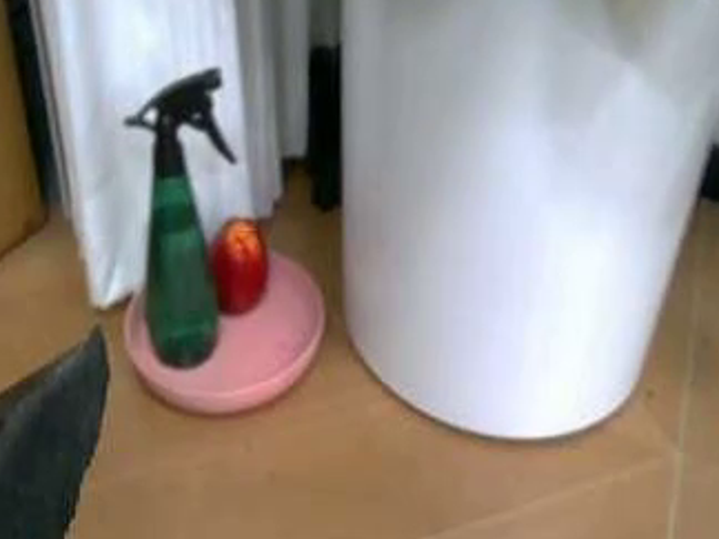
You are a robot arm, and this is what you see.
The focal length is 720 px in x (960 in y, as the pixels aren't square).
Tell me the distance between the white planter at (538,125) and the point at (269,298). Measure in centimeters.
36.9 centimetres.
Depth reading at the white planter at (538,125) in centimeters?
55.8 centimetres.
Tell me how far into the scene the point at (424,382) sits, measured from the camera. Measure in centimeters.
69.8 centimetres.
How far back from the lens is the point at (471,245) in centimeters?
61.8 centimetres.
